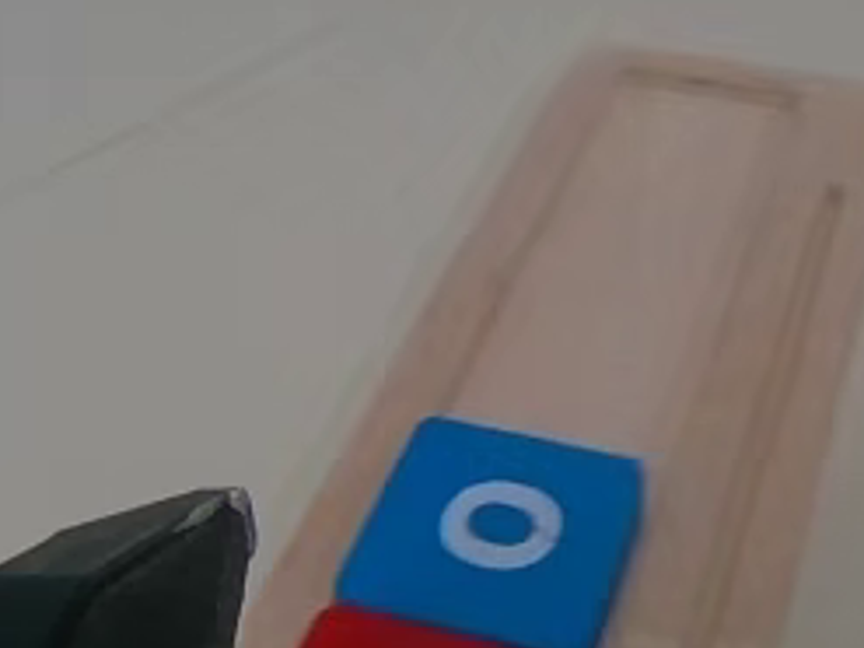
The real width of the blue block at pixel <494, 541> is roughly 29 millimetres.
The actual distance between the wooden tray at pixel <652, 295> and the blue block at pixel <494, 541> is close to 62 millimetres.
For the wooden tray at pixel <652, 295> versus the blue block at pixel <494, 541>, the deeper object is the wooden tray.
